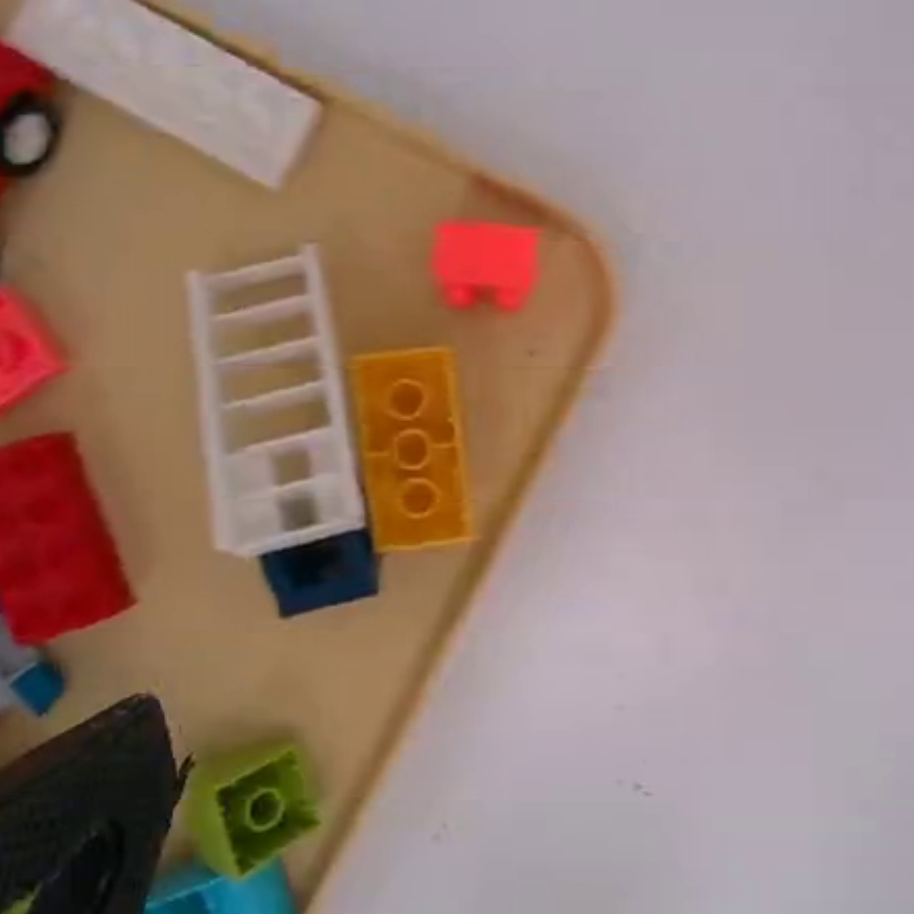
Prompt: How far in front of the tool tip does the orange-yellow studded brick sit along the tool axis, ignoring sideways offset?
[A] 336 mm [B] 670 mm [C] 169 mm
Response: C

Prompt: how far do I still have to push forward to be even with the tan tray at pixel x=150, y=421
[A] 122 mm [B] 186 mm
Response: B

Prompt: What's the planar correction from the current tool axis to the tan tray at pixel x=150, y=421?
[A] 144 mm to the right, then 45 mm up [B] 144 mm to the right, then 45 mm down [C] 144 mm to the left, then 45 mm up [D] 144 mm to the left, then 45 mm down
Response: D

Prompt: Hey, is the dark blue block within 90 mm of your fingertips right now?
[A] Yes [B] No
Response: B

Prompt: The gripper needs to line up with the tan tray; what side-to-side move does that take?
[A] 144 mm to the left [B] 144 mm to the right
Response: A

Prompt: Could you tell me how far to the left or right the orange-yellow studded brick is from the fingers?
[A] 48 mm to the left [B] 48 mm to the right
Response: A

